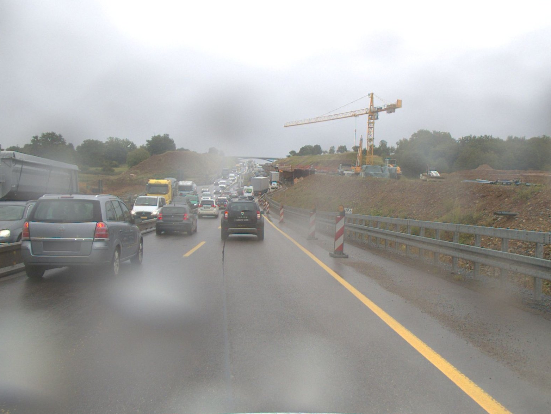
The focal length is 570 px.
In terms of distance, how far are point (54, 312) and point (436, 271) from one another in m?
8.84

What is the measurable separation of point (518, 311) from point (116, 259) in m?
6.98

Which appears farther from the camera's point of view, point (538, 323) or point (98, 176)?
point (98, 176)

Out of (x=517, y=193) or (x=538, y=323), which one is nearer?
(x=538, y=323)

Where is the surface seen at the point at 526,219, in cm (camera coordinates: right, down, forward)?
(1044, 50, 2397)

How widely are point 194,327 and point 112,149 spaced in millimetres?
4448

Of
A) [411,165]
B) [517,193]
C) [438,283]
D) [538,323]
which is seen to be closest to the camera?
[538,323]

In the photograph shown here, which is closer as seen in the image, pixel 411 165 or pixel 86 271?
pixel 86 271

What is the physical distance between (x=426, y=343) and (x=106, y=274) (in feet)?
20.0

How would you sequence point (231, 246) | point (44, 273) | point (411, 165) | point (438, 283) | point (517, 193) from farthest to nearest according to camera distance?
point (517, 193) > point (231, 246) > point (411, 165) > point (438, 283) > point (44, 273)

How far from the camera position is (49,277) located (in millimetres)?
9957

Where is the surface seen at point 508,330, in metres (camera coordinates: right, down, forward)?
(2.98, 1.51, 7.37)

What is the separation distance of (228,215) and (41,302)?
13.5 meters

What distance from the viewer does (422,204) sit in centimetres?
3928

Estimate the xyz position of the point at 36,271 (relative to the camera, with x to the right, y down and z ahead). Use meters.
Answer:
(-4.20, 1.07, 9.92)

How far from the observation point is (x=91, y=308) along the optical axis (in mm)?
10040

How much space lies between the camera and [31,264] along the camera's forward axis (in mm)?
9927

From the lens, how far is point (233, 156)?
22.9 m

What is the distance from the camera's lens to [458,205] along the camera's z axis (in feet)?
98.2

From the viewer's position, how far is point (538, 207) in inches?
966

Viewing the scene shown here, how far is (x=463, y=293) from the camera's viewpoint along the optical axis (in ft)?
34.0

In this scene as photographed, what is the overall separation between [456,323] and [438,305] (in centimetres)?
142

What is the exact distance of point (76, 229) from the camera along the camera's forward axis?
33.0ft
